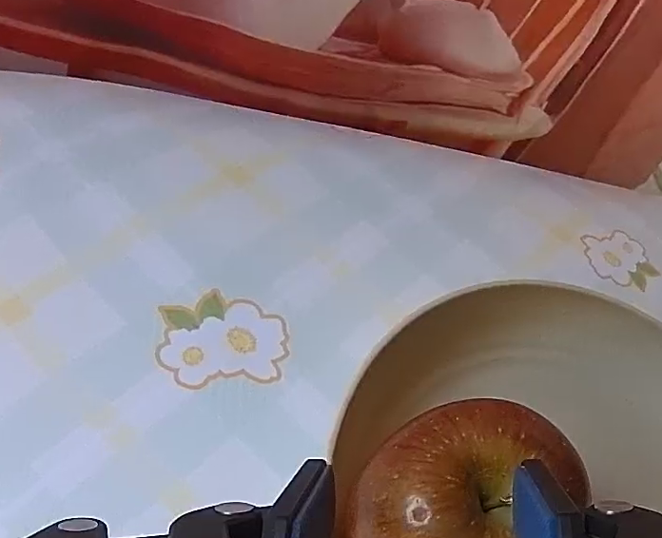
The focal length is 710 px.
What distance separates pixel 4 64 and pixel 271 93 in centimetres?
15.8

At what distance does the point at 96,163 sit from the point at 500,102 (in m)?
0.246

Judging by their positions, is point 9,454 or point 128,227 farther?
point 128,227

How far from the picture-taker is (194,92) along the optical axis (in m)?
0.390

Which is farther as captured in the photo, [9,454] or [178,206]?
[178,206]

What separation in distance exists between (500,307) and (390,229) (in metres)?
0.060

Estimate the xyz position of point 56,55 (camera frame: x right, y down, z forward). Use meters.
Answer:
(-0.156, -0.119, 0.369)

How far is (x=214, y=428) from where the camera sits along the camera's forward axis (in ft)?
0.669

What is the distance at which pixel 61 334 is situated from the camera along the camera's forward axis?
20.8 cm

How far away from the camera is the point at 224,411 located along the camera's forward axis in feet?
0.684

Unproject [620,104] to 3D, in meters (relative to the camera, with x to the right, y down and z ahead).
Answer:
(0.179, -0.106, 0.417)

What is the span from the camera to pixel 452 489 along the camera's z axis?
140 millimetres

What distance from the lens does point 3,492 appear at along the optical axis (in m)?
0.172

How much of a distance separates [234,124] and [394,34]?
11.8cm

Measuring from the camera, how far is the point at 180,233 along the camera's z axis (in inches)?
9.67

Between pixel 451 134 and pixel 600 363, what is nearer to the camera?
pixel 600 363

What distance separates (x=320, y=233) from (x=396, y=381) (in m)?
0.073

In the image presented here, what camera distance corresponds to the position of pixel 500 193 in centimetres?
31.7

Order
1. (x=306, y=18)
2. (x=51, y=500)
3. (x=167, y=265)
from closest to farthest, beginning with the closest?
(x=51, y=500)
(x=167, y=265)
(x=306, y=18)

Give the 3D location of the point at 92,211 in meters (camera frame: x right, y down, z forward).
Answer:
(-0.083, -0.020, 0.240)

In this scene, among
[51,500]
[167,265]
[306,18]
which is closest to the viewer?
[51,500]

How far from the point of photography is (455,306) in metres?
0.227
